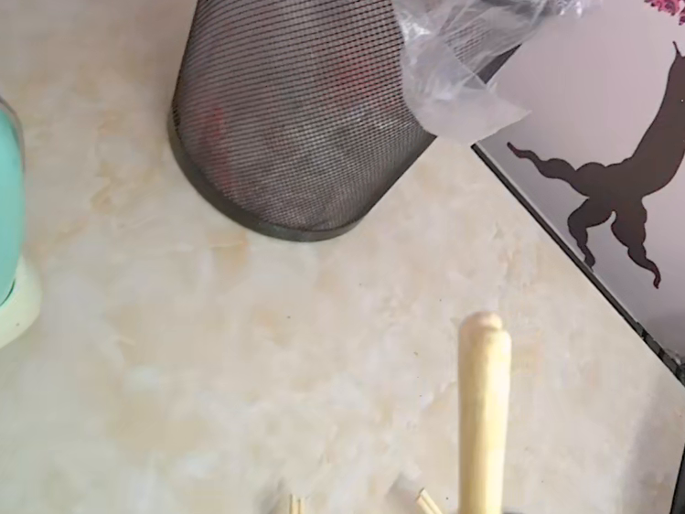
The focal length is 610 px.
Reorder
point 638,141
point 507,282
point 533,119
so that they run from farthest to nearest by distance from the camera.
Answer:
point 533,119, point 638,141, point 507,282

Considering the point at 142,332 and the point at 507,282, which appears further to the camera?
the point at 507,282

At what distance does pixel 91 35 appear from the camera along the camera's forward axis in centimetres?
53.6

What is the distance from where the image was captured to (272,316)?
1.569 feet

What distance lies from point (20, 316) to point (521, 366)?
396 millimetres

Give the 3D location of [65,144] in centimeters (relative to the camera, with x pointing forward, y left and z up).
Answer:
(47.7, 18.9, 7.7)

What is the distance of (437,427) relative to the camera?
19.31 inches

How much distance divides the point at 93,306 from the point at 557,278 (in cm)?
45.6

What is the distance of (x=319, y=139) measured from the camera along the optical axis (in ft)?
1.392

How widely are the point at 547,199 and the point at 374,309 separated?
36.3 centimetres

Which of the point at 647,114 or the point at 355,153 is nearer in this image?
the point at 355,153

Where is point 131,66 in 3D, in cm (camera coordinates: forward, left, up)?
(53.9, 16.6, 14.9)

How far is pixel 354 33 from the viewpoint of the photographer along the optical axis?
1.175ft

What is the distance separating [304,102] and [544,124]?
428mm

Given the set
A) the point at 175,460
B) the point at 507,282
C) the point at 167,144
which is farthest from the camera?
the point at 507,282

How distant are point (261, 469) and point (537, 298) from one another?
1.116 ft

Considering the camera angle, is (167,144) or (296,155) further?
(167,144)

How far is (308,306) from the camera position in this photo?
0.497m

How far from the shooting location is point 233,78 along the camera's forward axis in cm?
42.6

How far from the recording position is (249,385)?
1.455 ft

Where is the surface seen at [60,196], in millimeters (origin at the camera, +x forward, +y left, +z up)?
(455, 182, 40)

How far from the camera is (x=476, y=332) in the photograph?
66 mm

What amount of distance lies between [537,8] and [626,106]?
0.394 meters
